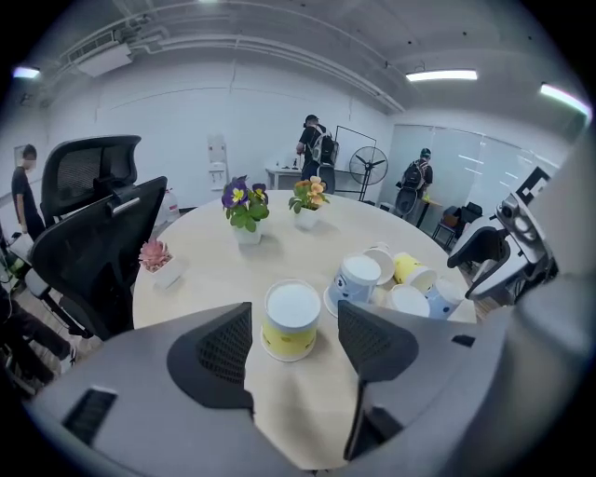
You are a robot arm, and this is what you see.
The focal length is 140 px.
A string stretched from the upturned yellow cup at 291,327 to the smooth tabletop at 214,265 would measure 222mm.
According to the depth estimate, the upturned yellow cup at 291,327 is 106mm from the camera.
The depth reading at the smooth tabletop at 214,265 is 259mm.
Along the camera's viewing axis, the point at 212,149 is 1805mm out.
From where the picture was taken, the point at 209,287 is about 212mm away.
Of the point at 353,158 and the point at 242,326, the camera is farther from the point at 353,158.
